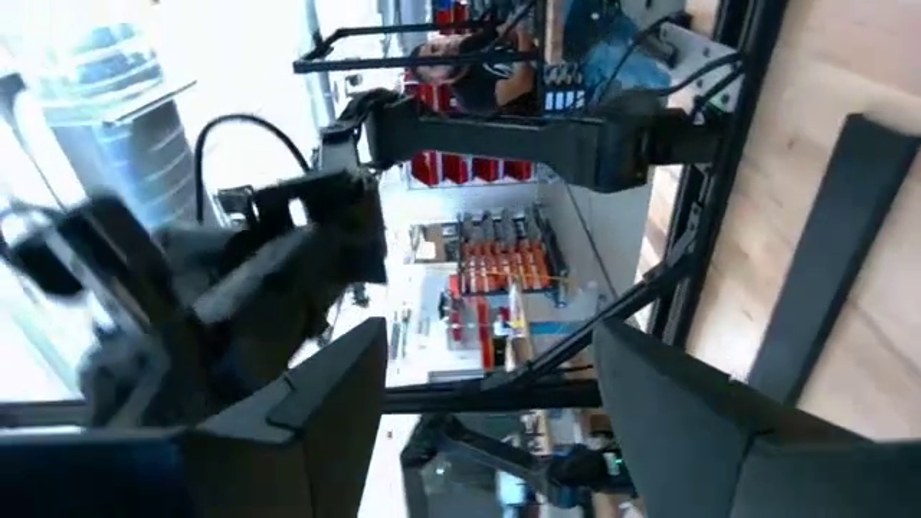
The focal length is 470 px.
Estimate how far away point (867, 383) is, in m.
0.314
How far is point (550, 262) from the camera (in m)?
4.720
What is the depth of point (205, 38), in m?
2.934
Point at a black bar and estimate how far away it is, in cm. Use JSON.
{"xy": [874, 153], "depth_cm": 29.2}
